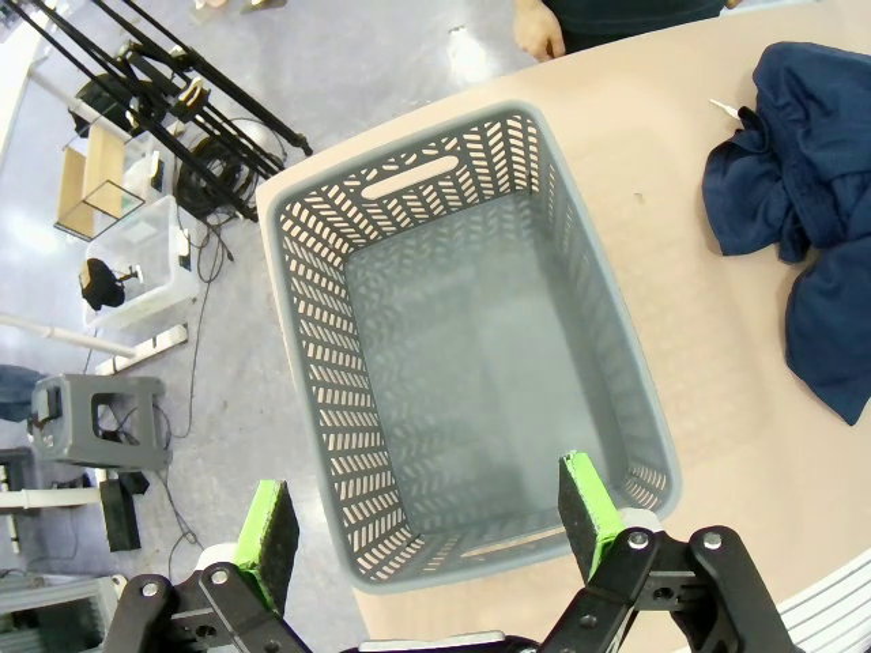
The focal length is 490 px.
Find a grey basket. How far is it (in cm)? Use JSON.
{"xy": [464, 347], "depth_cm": 43.2}
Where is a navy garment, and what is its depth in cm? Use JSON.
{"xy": [787, 182], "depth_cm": 34.8}
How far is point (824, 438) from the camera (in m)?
0.34
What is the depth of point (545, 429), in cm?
40.3
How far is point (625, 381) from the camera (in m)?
0.32
